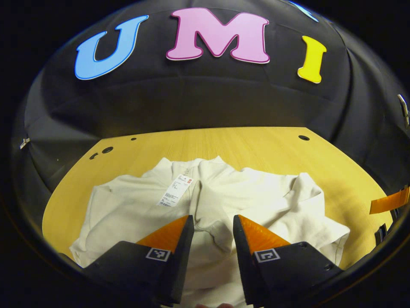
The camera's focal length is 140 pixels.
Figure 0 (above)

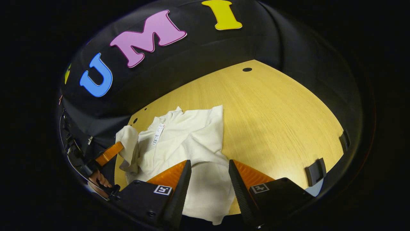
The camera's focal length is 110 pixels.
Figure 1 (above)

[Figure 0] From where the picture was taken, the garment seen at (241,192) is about 25.5 centimetres away.
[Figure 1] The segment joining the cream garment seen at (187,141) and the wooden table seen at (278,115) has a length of 28.8 centimetres.
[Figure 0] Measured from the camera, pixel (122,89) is 39.1 centimetres away.
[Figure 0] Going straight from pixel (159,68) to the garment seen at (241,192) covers 48.2 centimetres.
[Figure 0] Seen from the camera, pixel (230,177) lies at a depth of 28.8 centimetres.
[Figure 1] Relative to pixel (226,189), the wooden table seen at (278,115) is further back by 8.0 centimetres.
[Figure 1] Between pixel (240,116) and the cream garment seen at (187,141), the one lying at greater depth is pixel (240,116).
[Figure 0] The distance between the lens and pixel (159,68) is 35.6 centimetres.
